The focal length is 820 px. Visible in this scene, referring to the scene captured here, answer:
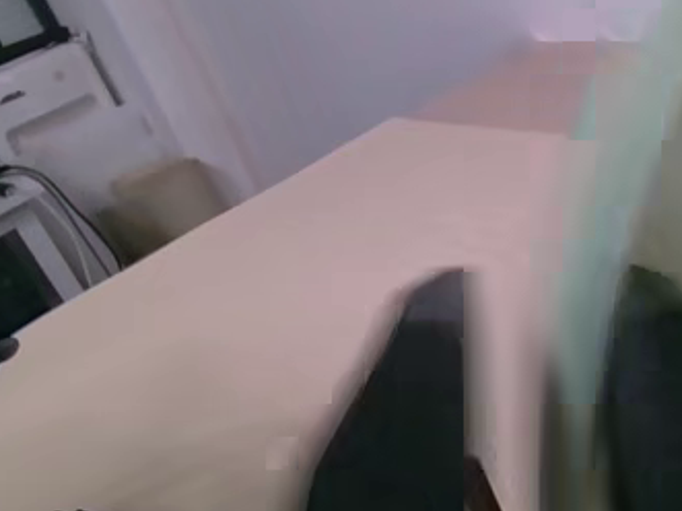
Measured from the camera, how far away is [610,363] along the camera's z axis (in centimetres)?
7.0

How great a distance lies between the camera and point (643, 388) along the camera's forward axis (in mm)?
65

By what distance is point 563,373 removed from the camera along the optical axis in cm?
7.4

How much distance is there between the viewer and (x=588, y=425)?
7.3cm

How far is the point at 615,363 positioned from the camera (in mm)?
69

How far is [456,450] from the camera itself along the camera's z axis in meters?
0.06

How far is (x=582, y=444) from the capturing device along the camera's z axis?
0.07m
